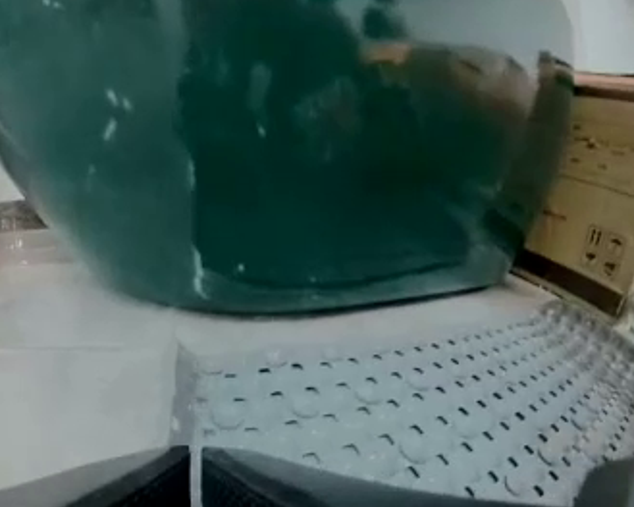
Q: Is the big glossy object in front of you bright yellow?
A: No, it's dark green.
Q: Determine whether the point at (81, 382) or the point at (369, 220) is closer to the camera.
A: The point at (81, 382)
Q: Could you estimate how far the mat at pixel (446, 409) is from the camera? No need to be exact.
A: About 227 mm
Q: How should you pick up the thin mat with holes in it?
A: Pinch it gently by an edge and lift slowly, since it looks flexible and may bend or sag.
Q: So is the point at (26, 455) further from the camera than 40 mm, would you say?
A: Yep
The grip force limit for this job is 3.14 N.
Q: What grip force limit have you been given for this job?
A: The grip force limit is 3.14 N.
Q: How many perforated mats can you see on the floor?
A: One.
Q: please estimate depth for the point at (49, 355)
No need to be exact.
A: About 168 mm
